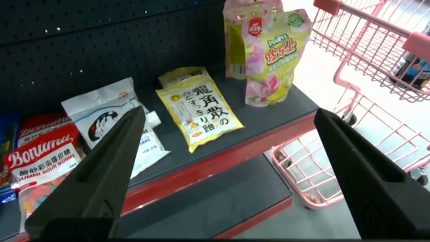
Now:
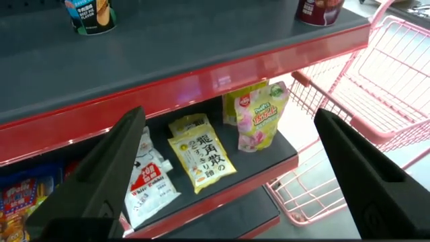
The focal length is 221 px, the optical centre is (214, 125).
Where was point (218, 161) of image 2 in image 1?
[219, 114]
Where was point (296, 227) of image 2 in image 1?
[311, 210]
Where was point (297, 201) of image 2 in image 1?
[312, 180]
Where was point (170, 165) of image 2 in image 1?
[157, 119]
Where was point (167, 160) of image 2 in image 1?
[153, 113]
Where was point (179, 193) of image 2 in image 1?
[167, 152]
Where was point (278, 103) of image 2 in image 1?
[298, 36]
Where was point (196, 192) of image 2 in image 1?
[191, 151]
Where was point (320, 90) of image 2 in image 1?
[356, 12]
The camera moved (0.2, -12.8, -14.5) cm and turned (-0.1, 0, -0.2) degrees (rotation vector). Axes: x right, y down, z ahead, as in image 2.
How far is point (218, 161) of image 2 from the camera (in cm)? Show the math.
Same point in image 1: (219, 114)
Lens distortion: small
Corrected for the turn = (219, 114) rotated by (0.1, 0, 0.2) degrees = (219, 114)
Shift in y = 114 - 161 = -47 px
Pixels from centre = 114 - 125 = -11 px
Depth = (focal length * move down - pixels from centre * move ahead) / shift = (221 * (-12.8) - (-11) * (-14.5)) / (-47) = (-2828.8 - 159.5) / (-47) = -2988.3 / (-47) = 63.6 cm
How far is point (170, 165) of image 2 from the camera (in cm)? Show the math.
Same point in image 1: (157, 119)
Lens distortion: small
Corrected for the turn = (157, 119) rotated by (0.1, 0, 0.2) degrees = (157, 118)
Shift in y = 118 - 165 = -47 px
Pixels from centre = 118 - 125 = -7 px
Depth = (focal length * move down - pixels from centre * move ahead) / shift = (221 * (-12.8) - (-7) * (-14.5)) / (-47) = (-2828.8 - 101.5) / (-47) = -2930.3 / (-47) = 62.3 cm
